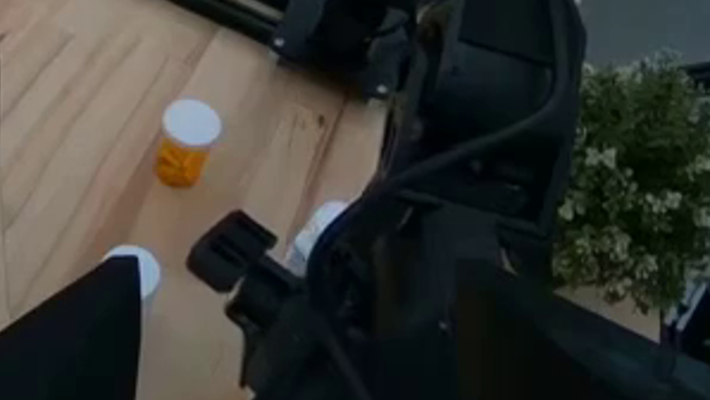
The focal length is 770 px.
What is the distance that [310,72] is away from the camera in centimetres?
74.9

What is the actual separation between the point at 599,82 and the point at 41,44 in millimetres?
465

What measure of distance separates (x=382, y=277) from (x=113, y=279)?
249 mm

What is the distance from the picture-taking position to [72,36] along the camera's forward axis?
0.67 meters

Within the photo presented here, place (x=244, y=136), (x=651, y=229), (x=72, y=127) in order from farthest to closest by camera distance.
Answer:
(x=244, y=136), (x=72, y=127), (x=651, y=229)

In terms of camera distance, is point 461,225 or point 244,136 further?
point 244,136

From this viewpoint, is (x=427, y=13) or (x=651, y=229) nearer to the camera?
(x=427, y=13)

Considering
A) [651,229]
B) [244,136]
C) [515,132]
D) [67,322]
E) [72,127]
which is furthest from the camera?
[244,136]

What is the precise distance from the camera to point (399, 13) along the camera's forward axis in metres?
0.74

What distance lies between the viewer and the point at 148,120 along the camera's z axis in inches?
25.61

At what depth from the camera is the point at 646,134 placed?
57.4cm

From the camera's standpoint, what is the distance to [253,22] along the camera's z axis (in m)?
0.74

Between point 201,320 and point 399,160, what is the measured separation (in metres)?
0.29

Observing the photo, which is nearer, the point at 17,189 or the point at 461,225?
the point at 461,225

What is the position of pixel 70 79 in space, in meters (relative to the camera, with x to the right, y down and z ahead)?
(-0.249, -0.105, 0.643)

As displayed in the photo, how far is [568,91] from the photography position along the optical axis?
33.7 cm

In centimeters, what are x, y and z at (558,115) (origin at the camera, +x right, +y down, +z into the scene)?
(8.2, -3.6, 33.4)

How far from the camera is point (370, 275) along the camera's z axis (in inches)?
13.87

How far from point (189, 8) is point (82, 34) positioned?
11.4 centimetres

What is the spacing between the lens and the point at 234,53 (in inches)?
28.65

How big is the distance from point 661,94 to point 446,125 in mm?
321

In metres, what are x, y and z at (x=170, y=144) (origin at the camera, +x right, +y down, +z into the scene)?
(-0.144, -0.043, 0.583)

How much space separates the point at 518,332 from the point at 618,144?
0.51 m
